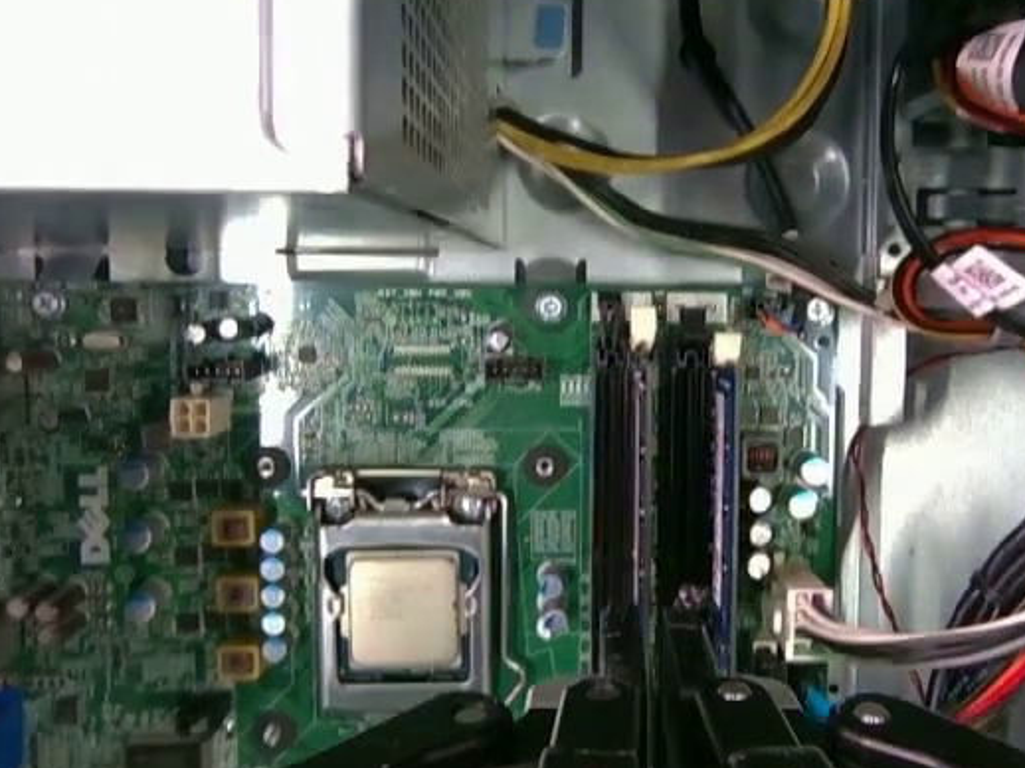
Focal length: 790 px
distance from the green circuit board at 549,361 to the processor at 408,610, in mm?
77
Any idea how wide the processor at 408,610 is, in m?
0.031
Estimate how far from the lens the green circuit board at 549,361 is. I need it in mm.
214
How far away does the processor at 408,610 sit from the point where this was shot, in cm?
21.0
